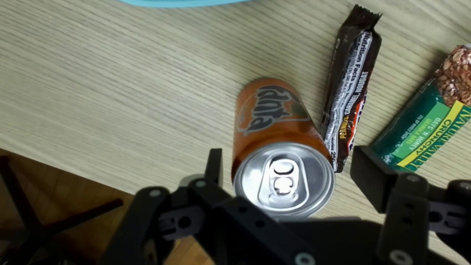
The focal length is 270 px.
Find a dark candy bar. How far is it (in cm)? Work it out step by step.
Pixel: (349, 92)
Edge pixels: (328, 83), (366, 94)
Size in pixels = √((366 − 328)² + (94 − 83)²) = 40 px
True size ≈ 2.9 cm
Depth = focal length × true size / size in pixels = 270 × 2.9 / 40 = 19.6 cm
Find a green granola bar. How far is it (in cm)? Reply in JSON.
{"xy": [422, 132], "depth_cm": 21.5}
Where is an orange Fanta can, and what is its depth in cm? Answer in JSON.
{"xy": [272, 110], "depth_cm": 16.5}
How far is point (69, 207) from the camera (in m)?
1.267
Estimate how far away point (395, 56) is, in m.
0.212
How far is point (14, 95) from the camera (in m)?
0.236
